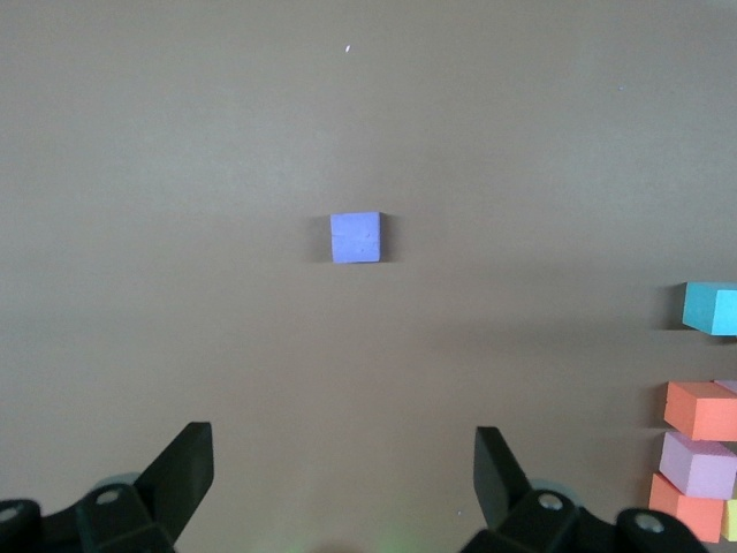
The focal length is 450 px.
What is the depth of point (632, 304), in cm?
61.9
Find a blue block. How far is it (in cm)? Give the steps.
Pixel: (709, 310)
Endpoints: (709, 282), (709, 333)
Span in pixels = 333 - 282 = 51 px
Actual span ≈ 6.6 cm
Distance = focal length × actual span / span in pixels = 450 × 6.6 / 51 = 58.2 cm
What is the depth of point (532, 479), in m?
0.667
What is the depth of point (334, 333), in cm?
64.3
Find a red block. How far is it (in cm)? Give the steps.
Pixel: (699, 408)
Endpoints: (700, 439), (702, 382)
Span in pixels = √((702 - 700)² + (439 - 382)²) = 57 px
Actual span ≈ 7.9 cm
Distance = focal length × actual span / span in pixels = 450 × 7.9 / 57 = 62.4 cm
